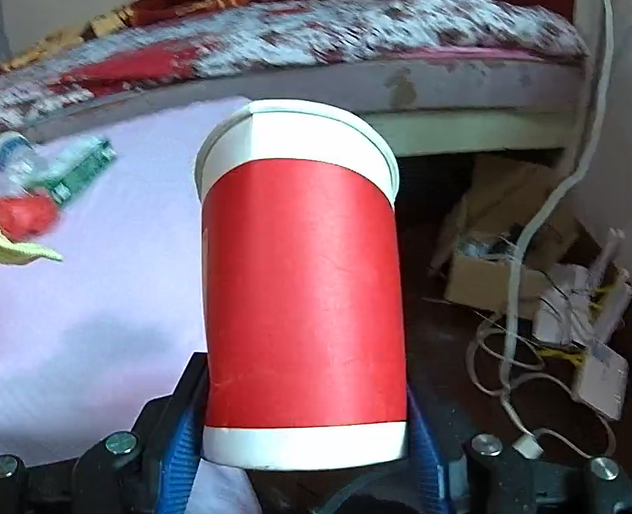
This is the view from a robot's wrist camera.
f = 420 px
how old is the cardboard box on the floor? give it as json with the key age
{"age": "can't tell from the photo"}
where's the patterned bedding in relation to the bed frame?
the patterned bedding is on top of the bed frame.
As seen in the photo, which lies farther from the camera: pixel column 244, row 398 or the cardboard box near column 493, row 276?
the cardboard box near column 493, row 276
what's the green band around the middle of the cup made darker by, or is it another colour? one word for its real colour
red
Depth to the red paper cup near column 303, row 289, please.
around 8.4 cm
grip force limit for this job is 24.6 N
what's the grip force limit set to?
24.6 N
